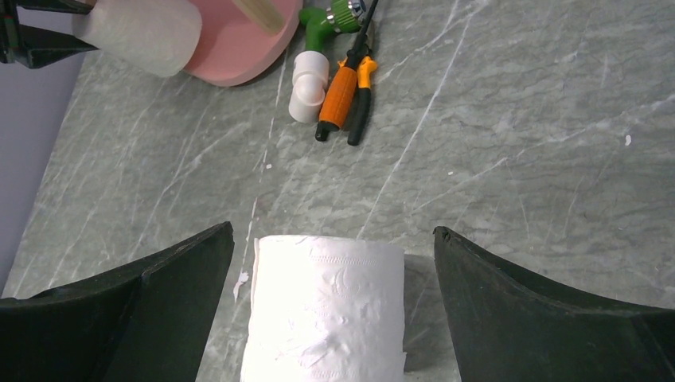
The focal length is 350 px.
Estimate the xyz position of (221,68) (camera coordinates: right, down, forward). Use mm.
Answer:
(-155, -153, 437)

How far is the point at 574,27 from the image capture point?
292mm

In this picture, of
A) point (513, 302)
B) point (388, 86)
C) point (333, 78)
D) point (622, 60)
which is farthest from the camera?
point (333, 78)

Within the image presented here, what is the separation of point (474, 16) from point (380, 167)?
17.5 cm

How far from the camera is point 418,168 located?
319 mm

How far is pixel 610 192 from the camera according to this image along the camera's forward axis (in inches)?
9.87

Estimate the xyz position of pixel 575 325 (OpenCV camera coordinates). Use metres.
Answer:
(0.039, 0.023, 0.057)

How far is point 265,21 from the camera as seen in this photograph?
394 millimetres

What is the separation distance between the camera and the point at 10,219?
2.067 ft

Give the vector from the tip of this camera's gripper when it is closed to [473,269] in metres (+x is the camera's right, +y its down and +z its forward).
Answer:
(0.044, 0.005, -0.046)

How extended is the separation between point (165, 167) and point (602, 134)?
49.5 cm

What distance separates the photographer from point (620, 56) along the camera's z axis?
27.1 centimetres

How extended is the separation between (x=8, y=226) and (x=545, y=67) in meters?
0.874

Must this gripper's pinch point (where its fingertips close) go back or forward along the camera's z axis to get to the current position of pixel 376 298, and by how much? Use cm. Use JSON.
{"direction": "forward", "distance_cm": 7.3}

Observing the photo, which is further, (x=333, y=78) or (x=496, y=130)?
(x=333, y=78)

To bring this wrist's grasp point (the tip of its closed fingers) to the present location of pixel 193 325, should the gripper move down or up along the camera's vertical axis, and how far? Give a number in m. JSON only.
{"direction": "down", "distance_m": 0.026}

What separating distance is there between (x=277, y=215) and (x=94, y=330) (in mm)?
306

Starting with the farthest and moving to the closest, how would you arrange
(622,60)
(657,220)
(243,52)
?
1. (243,52)
2. (622,60)
3. (657,220)

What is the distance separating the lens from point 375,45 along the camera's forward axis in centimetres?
37.7

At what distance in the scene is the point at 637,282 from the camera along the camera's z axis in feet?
0.758

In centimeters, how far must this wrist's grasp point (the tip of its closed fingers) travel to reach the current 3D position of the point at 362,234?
18.0

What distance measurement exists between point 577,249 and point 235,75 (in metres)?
0.396

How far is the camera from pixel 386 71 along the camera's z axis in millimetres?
362

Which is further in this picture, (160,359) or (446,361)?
(446,361)

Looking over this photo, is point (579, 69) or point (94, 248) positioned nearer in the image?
point (579, 69)

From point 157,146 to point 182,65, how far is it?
13.0cm

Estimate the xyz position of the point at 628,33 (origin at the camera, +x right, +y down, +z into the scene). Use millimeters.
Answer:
(228, -125, 273)
